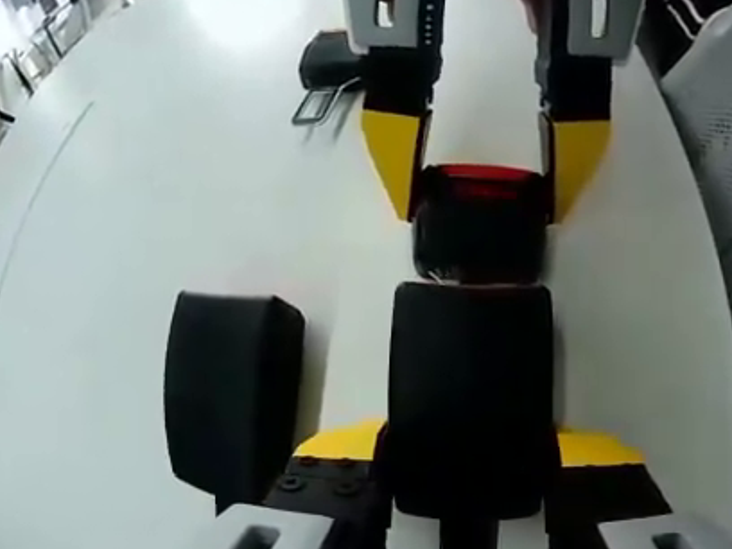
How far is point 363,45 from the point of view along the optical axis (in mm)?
109

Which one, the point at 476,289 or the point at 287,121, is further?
the point at 287,121

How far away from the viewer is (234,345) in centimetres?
12.2

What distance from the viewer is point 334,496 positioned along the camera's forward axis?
0.072 meters

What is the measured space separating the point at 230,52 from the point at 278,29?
4.5 cm

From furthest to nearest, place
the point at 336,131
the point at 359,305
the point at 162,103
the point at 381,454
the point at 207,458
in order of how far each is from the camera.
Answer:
the point at 162,103 > the point at 336,131 > the point at 359,305 > the point at 207,458 > the point at 381,454

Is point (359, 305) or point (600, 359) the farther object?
point (359, 305)

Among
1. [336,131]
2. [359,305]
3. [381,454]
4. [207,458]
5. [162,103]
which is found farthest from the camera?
[162,103]

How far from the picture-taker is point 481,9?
0.228 meters

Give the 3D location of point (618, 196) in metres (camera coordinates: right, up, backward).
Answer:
(0.113, 0.035, -0.142)

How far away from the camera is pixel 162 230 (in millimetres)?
194

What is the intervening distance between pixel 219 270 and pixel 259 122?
9.6cm

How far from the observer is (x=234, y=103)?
230 mm

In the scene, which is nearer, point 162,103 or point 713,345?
point 713,345

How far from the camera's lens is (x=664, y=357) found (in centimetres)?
11.0

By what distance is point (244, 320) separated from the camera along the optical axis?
0.408 ft

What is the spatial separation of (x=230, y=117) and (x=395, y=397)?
205 millimetres

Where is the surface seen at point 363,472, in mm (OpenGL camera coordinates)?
(-3, -46, -81)

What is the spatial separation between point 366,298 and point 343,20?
9.14 inches

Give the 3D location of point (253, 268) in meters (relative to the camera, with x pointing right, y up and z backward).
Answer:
(-0.052, 0.002, -0.169)

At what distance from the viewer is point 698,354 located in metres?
0.106

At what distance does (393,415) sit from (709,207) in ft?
0.623

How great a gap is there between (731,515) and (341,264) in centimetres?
19.8
